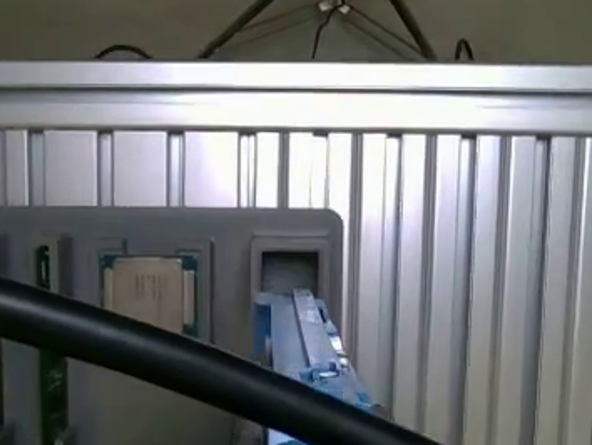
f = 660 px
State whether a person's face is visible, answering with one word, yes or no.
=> No
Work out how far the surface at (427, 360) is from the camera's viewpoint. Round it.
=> roughly 0.37 m
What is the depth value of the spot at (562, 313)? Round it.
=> roughly 0.37 m
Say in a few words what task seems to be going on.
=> Handling computer parts in a tray
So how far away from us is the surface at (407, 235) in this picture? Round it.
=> roughly 0.37 m
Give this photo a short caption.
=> Computer parts beside a ridged metal panel
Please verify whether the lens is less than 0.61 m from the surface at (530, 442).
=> yep
